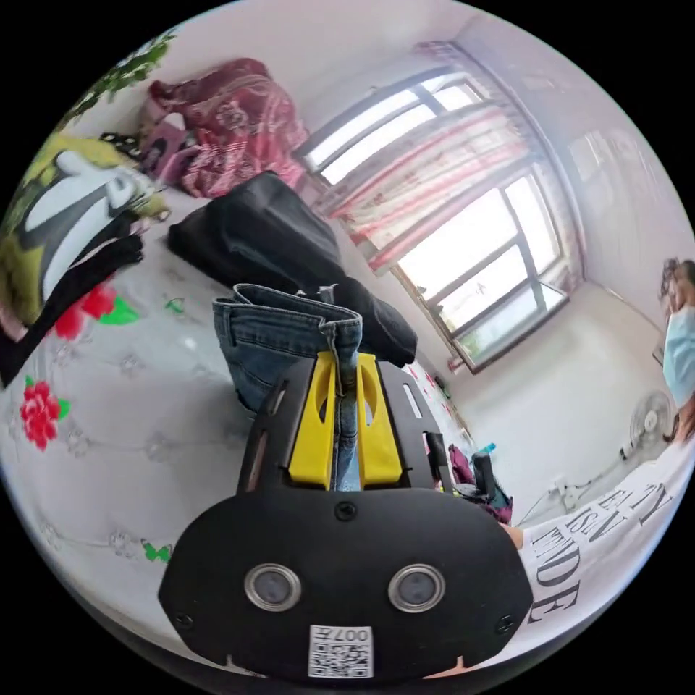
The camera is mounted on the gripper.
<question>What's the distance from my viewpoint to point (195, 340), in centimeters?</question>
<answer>31.5 centimeters</answer>
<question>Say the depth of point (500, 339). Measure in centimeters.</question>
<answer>221.0 centimeters</answer>
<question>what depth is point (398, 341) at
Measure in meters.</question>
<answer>0.666 meters</answer>
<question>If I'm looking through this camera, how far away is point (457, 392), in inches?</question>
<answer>96.4 inches</answer>
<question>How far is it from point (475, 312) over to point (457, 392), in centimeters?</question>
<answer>106.9 centimeters</answer>
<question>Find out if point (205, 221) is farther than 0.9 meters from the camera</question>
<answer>No</answer>
